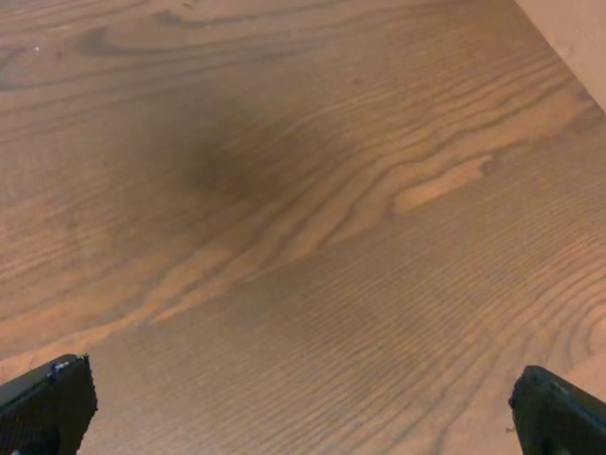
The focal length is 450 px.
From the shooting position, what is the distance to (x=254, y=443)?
314 millimetres

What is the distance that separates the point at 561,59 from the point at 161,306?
492 millimetres

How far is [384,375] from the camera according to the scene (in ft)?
1.131

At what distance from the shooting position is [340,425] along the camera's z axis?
32.7 centimetres

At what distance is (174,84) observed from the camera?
41.5cm

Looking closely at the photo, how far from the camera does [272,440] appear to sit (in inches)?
12.48

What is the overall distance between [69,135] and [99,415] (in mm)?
230

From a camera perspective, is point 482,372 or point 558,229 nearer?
point 482,372

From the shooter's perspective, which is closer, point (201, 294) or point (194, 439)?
point (194, 439)

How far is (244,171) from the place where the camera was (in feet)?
1.286

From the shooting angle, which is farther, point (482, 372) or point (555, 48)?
point (555, 48)

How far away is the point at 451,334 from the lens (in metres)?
0.364

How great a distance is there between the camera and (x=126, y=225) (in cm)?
36.0

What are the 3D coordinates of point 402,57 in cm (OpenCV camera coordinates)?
(10.4, -17.7, 46.7)

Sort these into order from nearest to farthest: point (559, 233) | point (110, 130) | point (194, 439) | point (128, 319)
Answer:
1. point (194, 439)
2. point (128, 319)
3. point (110, 130)
4. point (559, 233)

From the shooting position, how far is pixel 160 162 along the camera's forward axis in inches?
15.15

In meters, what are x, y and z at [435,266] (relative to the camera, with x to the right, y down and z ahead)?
(0.114, 0.034, 0.384)

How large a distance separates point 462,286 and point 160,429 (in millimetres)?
263

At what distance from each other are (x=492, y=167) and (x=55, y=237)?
39.1cm

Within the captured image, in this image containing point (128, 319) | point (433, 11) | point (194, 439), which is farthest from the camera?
point (433, 11)

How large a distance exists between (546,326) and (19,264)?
0.429 meters

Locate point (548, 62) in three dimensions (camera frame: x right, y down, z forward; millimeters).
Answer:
(271, -181, 493)

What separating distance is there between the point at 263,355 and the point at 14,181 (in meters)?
0.246
